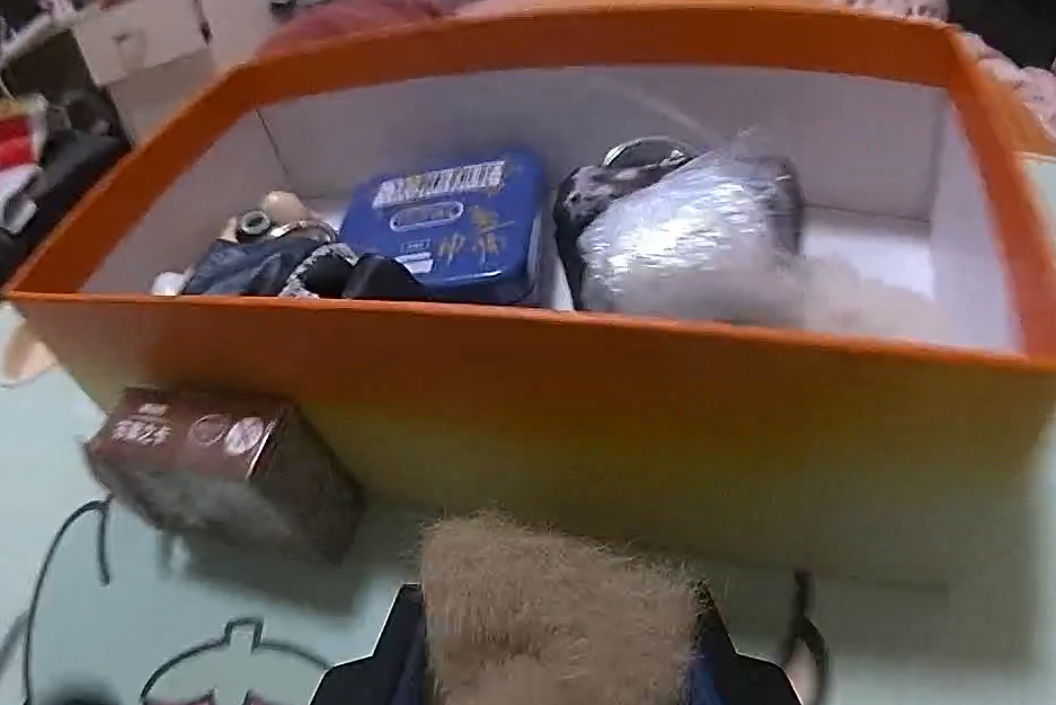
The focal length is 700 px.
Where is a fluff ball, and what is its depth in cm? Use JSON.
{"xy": [560, 653], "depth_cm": 9.7}
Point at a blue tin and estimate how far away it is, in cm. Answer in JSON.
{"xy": [444, 222], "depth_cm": 19.5}
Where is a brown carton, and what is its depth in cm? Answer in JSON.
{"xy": [224, 473], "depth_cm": 12.8}
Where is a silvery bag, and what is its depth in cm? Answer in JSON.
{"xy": [682, 240], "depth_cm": 13.0}
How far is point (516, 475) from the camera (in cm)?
13.6
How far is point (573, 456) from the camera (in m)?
0.126
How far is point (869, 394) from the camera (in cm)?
9.1
